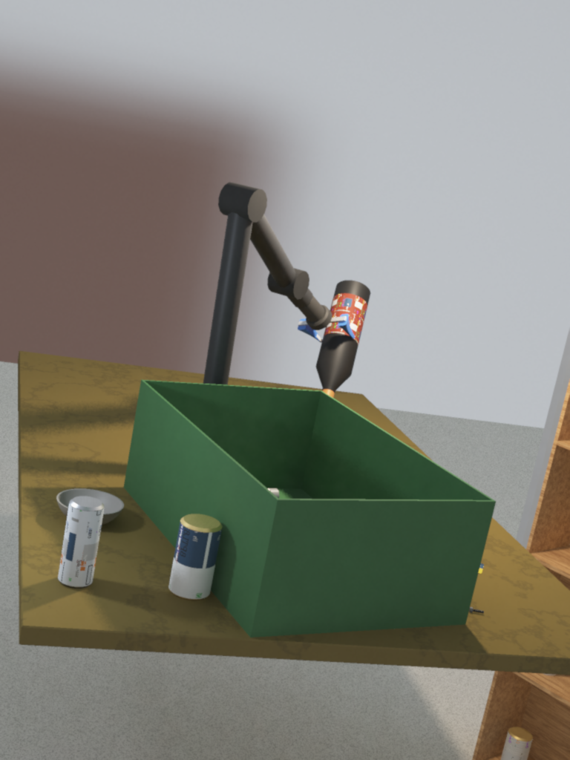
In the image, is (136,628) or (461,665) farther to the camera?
(461,665)

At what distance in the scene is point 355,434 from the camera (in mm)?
2144

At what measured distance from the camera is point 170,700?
3.029 metres

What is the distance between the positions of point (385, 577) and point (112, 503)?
1.789ft

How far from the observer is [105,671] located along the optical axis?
3112 millimetres

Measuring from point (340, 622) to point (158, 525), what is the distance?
431 mm

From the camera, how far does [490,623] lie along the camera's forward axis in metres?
1.843

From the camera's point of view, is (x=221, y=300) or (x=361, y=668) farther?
(x=361, y=668)

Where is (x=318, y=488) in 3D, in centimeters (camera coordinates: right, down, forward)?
(7.0, 22.4, 225.8)

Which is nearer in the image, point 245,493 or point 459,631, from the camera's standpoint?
point 245,493

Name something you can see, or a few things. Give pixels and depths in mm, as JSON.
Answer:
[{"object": "can", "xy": [81, 542], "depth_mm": 1654}]

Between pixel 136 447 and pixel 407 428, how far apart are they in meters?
4.414

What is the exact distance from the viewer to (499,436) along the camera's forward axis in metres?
6.624

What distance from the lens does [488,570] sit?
6.814ft

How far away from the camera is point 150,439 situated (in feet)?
6.658

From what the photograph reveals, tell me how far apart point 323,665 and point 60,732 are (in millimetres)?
919

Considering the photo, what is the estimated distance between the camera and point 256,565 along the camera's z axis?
1.625m

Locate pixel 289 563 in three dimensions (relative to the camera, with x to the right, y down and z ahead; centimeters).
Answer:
(0.6, 27.2, 162.1)
